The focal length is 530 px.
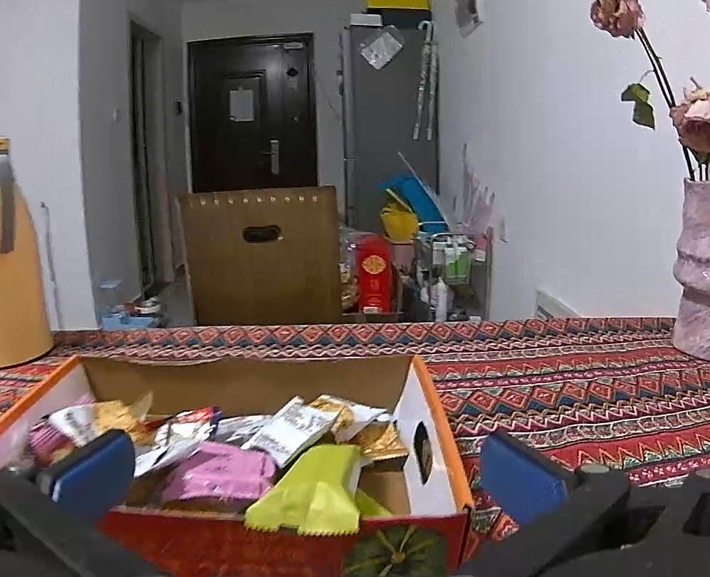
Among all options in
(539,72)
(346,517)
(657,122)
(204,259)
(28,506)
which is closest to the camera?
(28,506)

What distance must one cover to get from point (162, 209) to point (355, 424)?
3.92 m

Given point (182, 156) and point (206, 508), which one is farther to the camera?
point (182, 156)

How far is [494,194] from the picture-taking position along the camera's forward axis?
205.8cm

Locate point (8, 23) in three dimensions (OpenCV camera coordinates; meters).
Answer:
(-1.917, -1.543, 2.259)

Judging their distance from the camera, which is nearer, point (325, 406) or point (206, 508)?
point (206, 508)

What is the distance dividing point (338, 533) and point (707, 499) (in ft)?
0.66

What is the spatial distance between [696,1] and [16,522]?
107.8cm

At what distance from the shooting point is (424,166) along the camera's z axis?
3.10m

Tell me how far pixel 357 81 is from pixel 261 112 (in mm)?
1959

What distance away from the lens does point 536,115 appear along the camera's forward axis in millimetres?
1566

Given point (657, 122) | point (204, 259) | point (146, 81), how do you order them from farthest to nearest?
point (146, 81) → point (204, 259) → point (657, 122)

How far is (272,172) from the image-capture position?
15.716 feet

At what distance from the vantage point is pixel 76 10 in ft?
7.56

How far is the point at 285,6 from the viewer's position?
14.233 feet

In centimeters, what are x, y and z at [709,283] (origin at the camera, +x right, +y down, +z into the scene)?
(46.6, -1.2, 58.1)

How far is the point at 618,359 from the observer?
62.7cm

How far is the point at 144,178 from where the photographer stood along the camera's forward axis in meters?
3.67

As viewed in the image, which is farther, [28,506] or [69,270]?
[69,270]

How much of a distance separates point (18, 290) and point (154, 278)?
340.8 centimetres

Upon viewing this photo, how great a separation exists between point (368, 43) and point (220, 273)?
223.0 centimetres

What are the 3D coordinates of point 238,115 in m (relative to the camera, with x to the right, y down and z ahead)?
(-1.057, -1.614, 4.648)

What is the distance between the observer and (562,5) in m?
1.25
